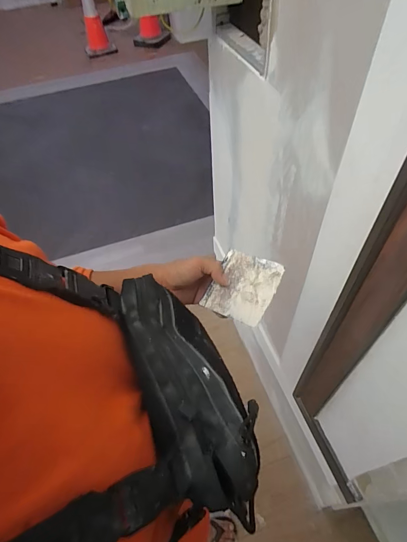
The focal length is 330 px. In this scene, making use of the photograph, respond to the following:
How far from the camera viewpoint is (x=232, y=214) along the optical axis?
118.6 centimetres

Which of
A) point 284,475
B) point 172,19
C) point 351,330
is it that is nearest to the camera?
point 351,330

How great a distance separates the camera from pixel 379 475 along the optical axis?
70.9cm

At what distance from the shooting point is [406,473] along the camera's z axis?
0.603 m

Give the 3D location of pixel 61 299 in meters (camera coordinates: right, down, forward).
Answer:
(-0.122, 0.024, 0.285)

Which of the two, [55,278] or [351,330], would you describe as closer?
[55,278]

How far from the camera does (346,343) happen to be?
65.5 centimetres

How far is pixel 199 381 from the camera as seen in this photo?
327 millimetres

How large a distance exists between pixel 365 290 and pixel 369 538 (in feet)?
3.369

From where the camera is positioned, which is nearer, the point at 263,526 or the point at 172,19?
the point at 172,19

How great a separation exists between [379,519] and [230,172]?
124.0 centimetres

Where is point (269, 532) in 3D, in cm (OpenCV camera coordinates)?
(23.4, 92.8, 118.1)

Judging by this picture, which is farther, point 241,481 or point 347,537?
point 347,537

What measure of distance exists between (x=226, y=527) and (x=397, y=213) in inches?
47.10

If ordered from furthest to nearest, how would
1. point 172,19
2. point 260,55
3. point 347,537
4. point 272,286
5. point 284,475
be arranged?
1. point 284,475
2. point 347,537
3. point 172,19
4. point 260,55
5. point 272,286

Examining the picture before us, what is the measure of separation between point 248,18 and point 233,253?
65.6cm

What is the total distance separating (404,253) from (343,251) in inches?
8.60

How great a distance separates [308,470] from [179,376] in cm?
102.7

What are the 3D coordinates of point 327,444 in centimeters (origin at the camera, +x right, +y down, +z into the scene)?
(33.8, 47.6, 90.9)

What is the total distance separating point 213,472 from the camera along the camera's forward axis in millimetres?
277

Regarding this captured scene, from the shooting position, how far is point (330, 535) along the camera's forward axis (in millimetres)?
1120

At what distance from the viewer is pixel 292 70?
1.911 ft

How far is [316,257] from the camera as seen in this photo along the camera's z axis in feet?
2.307
